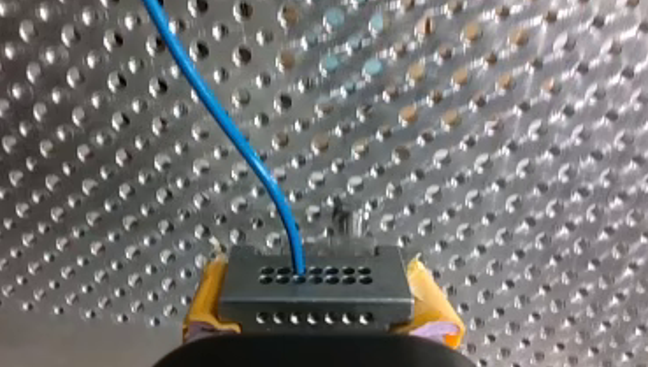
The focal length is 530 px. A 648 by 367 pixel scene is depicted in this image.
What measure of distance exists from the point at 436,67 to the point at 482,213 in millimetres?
81

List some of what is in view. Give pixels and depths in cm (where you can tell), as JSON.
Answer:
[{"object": "blue cable", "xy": [223, 127]}, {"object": "connector", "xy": [316, 295], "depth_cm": 11.9}, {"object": "perforated table", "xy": [504, 153], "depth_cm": 26.0}]

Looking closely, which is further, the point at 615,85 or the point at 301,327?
the point at 615,85

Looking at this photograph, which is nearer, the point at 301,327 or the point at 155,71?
the point at 301,327

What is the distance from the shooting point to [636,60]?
237mm

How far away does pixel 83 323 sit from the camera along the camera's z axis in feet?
1.071

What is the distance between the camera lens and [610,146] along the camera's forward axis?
25.6 cm

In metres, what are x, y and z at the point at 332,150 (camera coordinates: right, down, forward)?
(0.004, -0.017, 0.265)

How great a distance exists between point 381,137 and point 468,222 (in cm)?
6.6

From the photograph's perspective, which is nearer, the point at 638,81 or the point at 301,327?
the point at 301,327

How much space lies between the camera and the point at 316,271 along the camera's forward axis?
0.426ft

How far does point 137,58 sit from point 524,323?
25.2 centimetres

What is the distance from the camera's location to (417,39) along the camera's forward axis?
0.784 feet

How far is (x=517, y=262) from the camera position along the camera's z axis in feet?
0.942

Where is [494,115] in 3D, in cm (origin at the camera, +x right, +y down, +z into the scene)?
(8.0, -3.2, 25.2)

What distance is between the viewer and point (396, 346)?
0.288 ft

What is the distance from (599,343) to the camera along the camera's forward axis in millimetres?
309

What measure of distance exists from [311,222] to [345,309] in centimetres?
16.6
